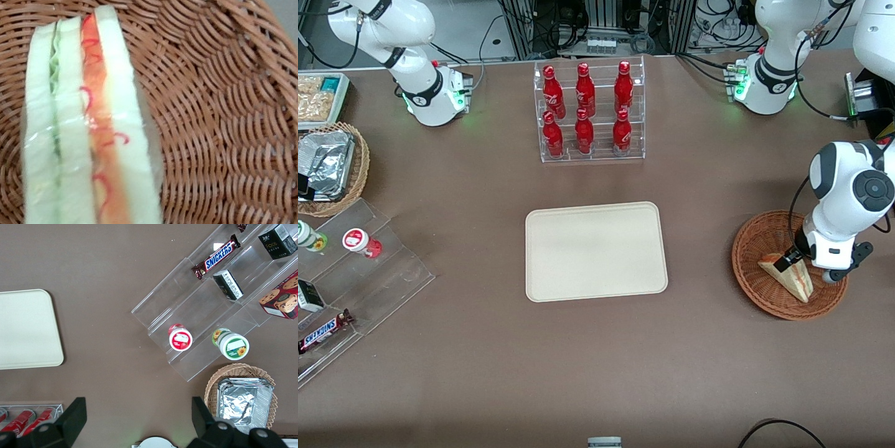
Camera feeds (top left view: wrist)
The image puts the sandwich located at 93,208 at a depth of five inches.
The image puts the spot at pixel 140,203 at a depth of five inches.
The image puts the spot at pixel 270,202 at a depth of nine inches.
